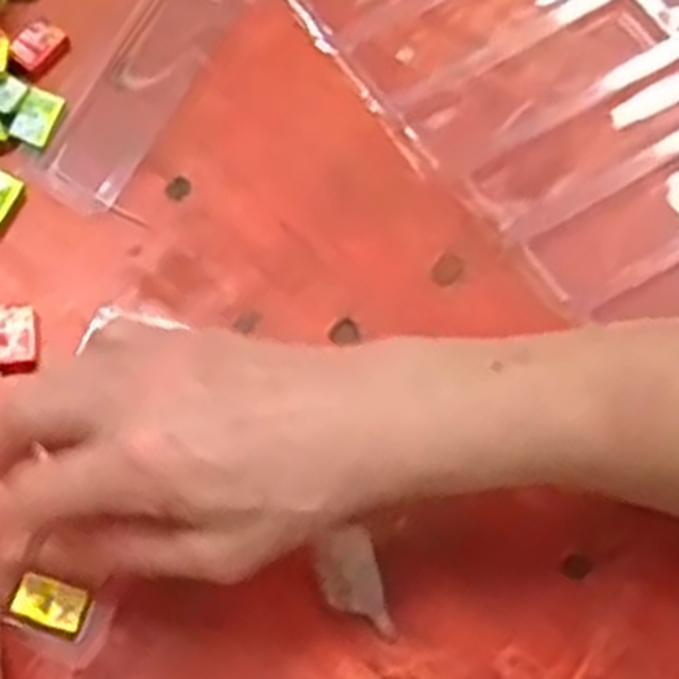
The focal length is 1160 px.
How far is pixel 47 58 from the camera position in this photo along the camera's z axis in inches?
19.80

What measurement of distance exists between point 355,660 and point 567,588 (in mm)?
85

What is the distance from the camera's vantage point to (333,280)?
19.05 inches

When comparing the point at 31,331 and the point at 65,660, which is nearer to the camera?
the point at 65,660

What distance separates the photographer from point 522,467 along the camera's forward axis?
38.1 cm

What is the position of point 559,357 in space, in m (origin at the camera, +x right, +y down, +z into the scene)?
(0.069, 0.006, 0.390)

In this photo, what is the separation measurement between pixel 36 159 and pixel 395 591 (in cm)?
23.1

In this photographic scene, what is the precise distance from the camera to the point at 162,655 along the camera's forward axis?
1.356ft

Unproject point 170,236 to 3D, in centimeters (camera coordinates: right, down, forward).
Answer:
(-7.0, -4.3, 48.5)

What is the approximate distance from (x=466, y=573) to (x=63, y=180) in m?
0.23

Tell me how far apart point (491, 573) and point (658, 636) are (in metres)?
0.06

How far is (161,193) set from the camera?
49.2 cm

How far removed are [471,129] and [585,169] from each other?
51 mm

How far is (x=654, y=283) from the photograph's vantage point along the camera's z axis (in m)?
0.50

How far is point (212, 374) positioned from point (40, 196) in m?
0.15

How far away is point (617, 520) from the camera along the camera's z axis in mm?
451

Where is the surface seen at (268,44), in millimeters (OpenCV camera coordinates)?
(-32, -128, 522)

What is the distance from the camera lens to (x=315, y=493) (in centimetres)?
36.1

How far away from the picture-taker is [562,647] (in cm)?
44.1

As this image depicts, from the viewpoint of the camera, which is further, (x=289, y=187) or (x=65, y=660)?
(x=289, y=187)
